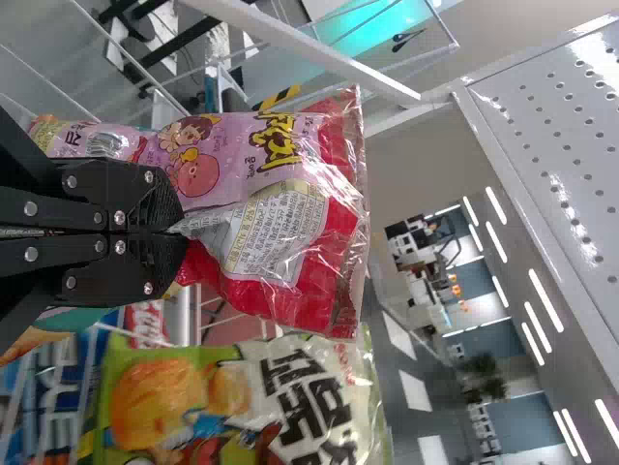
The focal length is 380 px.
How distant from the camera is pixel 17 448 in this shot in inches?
11.25

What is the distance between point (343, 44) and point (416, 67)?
525mm

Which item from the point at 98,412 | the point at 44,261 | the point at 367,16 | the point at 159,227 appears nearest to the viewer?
the point at 44,261

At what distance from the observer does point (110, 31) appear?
201.1 centimetres

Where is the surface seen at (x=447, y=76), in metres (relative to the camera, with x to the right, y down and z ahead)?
(0.622, -0.719, 1.766)

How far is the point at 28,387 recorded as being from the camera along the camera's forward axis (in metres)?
0.303

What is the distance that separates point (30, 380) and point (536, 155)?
456 mm

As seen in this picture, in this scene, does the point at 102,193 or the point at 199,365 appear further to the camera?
the point at 199,365

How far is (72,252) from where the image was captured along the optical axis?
0.355ft

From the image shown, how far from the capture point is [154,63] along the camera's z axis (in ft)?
7.049

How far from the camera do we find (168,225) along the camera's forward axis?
14.8 cm

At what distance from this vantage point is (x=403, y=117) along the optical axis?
406 mm

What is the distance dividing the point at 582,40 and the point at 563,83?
0.054m

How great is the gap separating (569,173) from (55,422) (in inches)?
17.94

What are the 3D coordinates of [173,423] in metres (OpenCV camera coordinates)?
(-0.092, 0.127, 0.248)

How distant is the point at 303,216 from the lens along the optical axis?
0.496 ft

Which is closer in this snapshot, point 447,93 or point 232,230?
point 232,230
